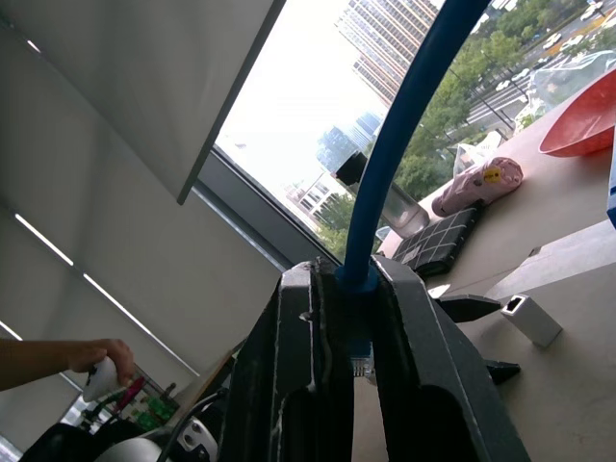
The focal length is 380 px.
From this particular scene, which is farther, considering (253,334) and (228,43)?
(228,43)

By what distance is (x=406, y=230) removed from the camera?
679mm

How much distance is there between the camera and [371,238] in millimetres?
77

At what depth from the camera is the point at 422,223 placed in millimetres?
674

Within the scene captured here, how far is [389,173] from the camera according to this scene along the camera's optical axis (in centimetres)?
6.7

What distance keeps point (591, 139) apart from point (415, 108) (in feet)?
1.312

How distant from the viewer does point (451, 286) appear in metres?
0.457

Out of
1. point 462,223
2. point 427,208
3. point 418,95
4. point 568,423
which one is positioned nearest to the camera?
point 418,95

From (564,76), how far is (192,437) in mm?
856

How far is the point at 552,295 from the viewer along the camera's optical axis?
29.9cm

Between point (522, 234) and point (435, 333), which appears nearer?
point (435, 333)

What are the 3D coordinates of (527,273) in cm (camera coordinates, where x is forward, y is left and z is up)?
(34.5, -20.4, -3.8)

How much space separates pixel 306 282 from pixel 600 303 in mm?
270

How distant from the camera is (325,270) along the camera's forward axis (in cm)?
8.6

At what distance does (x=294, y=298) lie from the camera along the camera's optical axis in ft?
0.250

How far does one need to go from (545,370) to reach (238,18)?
883 mm

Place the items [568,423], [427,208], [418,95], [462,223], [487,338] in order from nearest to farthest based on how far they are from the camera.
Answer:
1. [418,95]
2. [568,423]
3. [487,338]
4. [462,223]
5. [427,208]

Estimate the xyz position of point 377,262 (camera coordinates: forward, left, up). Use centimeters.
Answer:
(8.9, -1.7, -0.7)

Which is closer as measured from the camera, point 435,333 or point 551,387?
point 435,333

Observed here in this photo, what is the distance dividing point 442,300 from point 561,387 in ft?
0.405

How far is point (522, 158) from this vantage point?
1.826 ft

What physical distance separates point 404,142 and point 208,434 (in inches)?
11.89

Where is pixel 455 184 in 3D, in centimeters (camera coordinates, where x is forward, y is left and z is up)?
(56.6, -22.6, 7.2)
